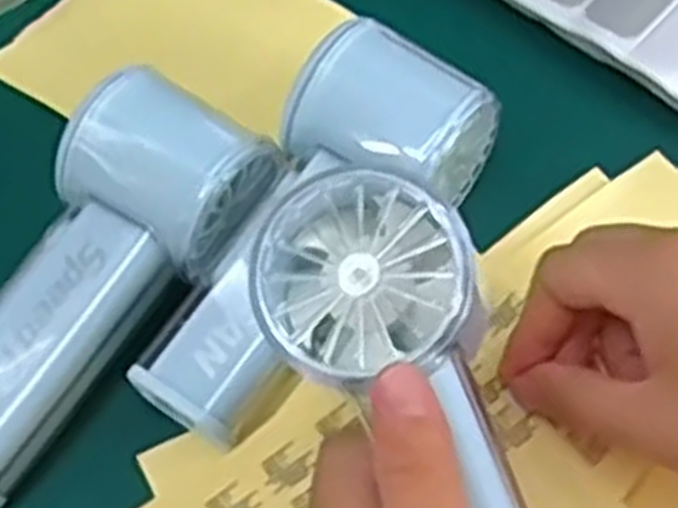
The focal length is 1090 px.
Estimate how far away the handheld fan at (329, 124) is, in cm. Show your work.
Edges: (430, 52), (209, 437)
Real size ≈ 14.8 cm
Apparent size = √((430 - 209)² + (437 - 52)²) = 444 px
Distance = focal length · real size / apparent size = 1090 · 14.8 / 444 = 36.3 cm
